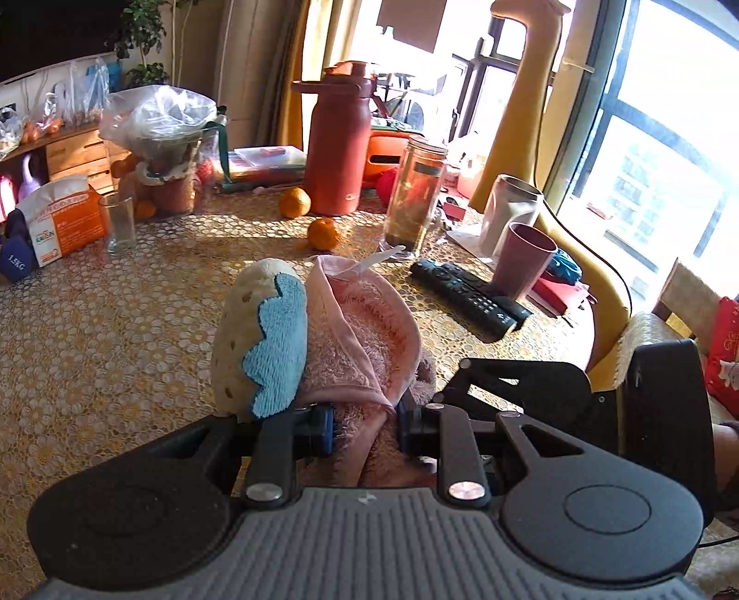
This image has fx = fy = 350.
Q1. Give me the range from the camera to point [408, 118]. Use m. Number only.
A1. 2.010

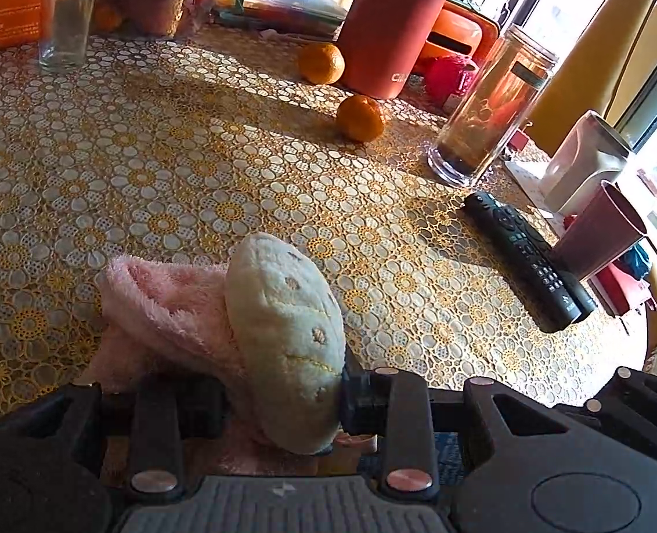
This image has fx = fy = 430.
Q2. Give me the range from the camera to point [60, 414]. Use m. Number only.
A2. 0.072

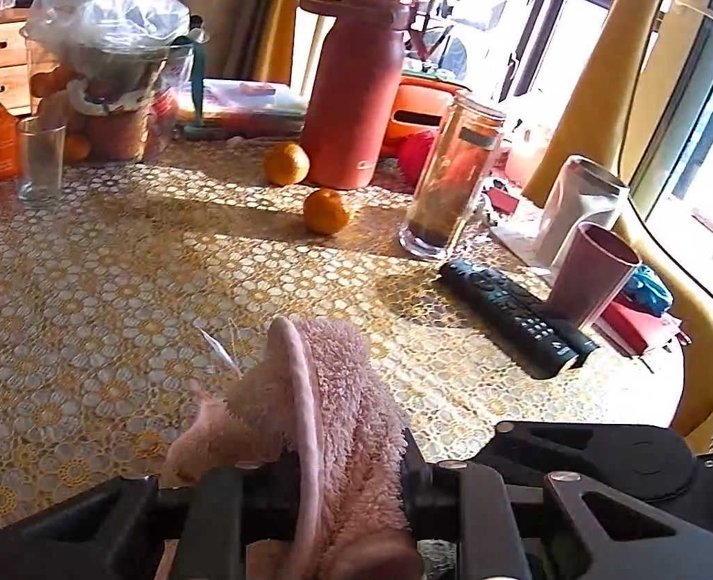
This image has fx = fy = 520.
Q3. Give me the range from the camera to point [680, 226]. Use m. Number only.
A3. 1.954

